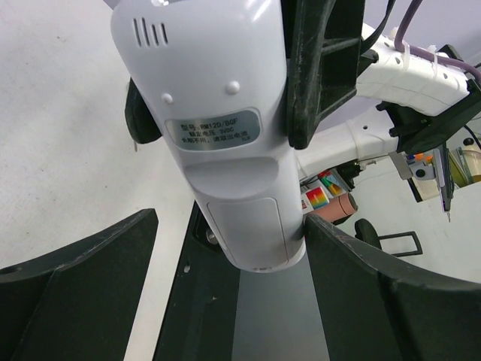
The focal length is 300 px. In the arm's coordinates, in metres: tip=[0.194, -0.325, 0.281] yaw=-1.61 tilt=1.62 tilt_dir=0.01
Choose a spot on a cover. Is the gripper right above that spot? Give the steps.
Cover: at (252, 226)
Where the gripper would land: (30, 325)
Error right in the image ≈ -0.010 m, ignoring height (the point only appears right of the landing spot because of the viewpoint)
Error up in the image ≈ -0.021 m, ignoring height (the point only appears above the landing spot because of the viewpoint)
Image right, in the arm's axes = (cos(yaw), sin(yaw)) = (cos(-1.61), sin(-1.61)) = (-0.039, -0.999)
Image up, in the arm's axes = (-sin(yaw), cos(yaw)) = (0.999, -0.039)
Move = error right · image right + error up · image up = -0.010 · (-0.039, -0.999) + (-0.021) · (0.999, -0.039) = (-0.021, 0.011) m
Goal = tip + move = (0.194, -0.325) + (-0.021, 0.011) = (0.173, -0.314) m
Distance to move = √((-0.021)² + 0.011²) = 0.024 m
Lined up (within 0.02 m)? 0.024 ≥ 0.02, so no
